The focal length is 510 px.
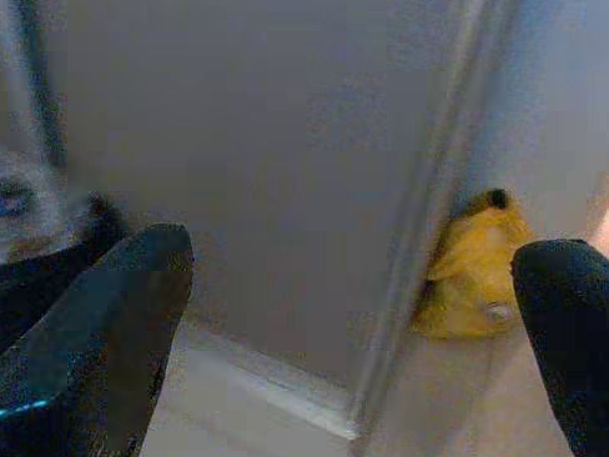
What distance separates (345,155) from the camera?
2.064 ft

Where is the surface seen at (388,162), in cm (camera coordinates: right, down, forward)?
(10.1, -7.8, 61.0)

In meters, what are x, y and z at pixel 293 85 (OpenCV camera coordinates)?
(-0.012, -0.171, 0.605)

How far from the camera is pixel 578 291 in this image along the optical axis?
0.08 metres

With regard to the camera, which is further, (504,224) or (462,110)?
(504,224)

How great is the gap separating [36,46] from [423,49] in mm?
571

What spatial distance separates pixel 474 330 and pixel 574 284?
3.260ft

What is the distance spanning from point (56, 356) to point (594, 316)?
74mm

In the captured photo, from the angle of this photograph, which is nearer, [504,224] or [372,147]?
[372,147]

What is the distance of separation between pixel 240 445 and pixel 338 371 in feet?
0.68

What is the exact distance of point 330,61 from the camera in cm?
56.9

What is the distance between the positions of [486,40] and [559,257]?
0.47m

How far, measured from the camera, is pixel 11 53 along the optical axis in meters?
0.72

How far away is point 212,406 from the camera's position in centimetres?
91.4

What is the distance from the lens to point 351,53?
0.55 m

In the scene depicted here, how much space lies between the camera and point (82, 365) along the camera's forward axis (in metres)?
0.06

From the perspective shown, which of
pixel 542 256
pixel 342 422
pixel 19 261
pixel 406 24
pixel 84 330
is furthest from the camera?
pixel 342 422

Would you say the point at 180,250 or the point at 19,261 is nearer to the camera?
the point at 180,250

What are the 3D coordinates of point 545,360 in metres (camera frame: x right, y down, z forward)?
(0.043, 0.023, 0.091)

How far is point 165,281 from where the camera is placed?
0.283 feet

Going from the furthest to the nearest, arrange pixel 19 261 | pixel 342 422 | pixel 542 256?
pixel 342 422 → pixel 19 261 → pixel 542 256

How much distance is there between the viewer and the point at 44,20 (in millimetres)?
719
